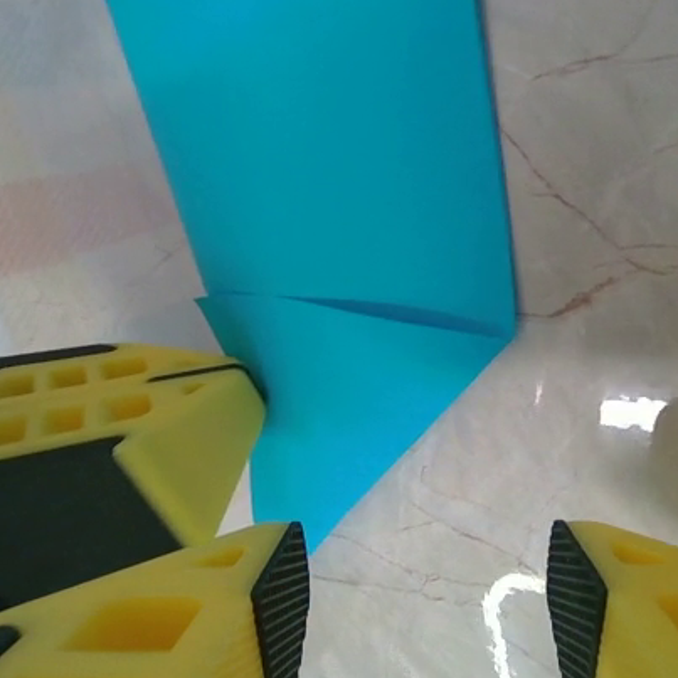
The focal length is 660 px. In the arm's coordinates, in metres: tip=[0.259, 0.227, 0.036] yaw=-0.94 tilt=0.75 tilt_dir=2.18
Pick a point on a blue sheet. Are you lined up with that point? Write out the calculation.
Blue sheet: pixel (301, 41)
Spot straight below the gripper: (537, 461)
Gap right in the image ≈ -0.049 m
Gap up in the image ≈ 0.065 m
Image right, in the arm's axes = (cos(yaw), sin(yaw)) = (cos(-0.94), sin(-0.94)) = (0.590, -0.808)
Image up, in the arm's axes = (-sin(yaw), cos(yaw)) = (0.808, 0.590)
Move = gap right × image right + gap up × image up = -0.049 × (0.590, -0.808) + 0.065 × (0.808, 0.590) = (0.024, 0.078) m
Goal = tip + move = (0.259, 0.227) + (0.024, 0.078) = (0.283, 0.305) m
Length of the move = √(0.024² + 0.078²) = 0.082 m
Lined up (within 0.02 m)? 0.082 ≥ 0.02, so no
